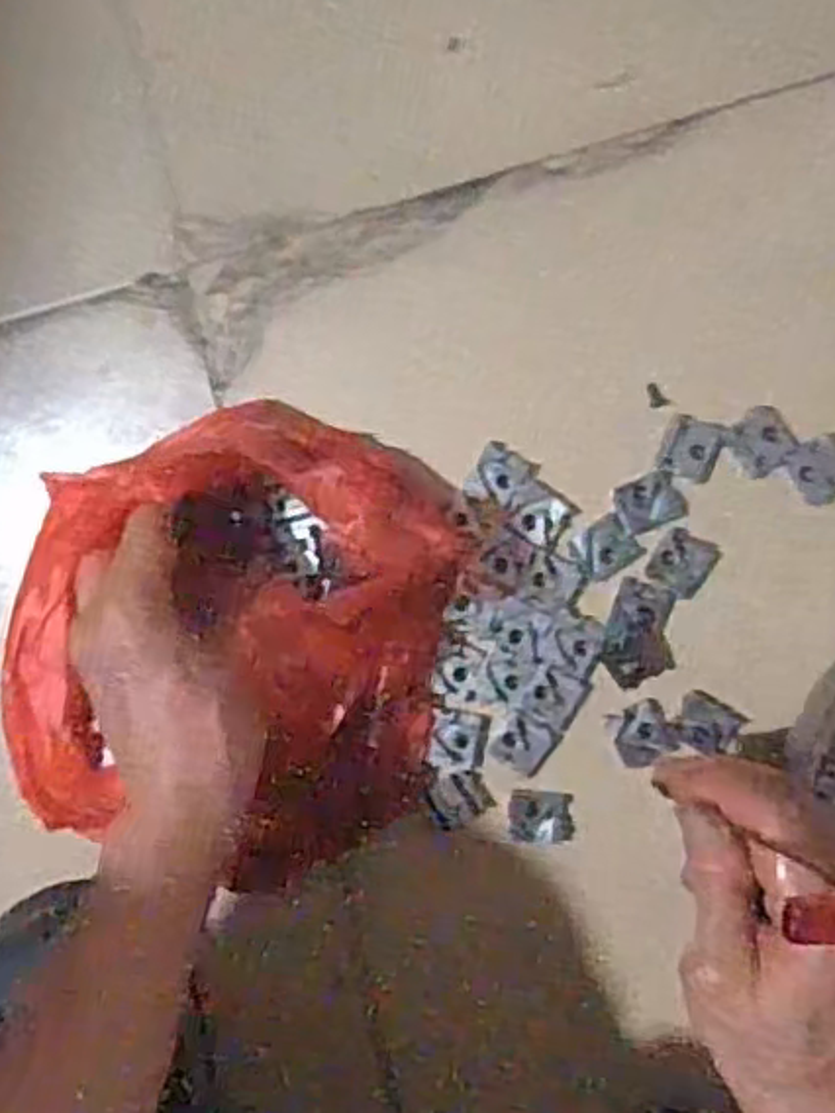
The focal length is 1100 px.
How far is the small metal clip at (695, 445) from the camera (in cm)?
48.3
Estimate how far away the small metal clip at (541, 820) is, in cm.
49.7
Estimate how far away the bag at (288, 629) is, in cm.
48.1
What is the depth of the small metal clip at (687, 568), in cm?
48.6
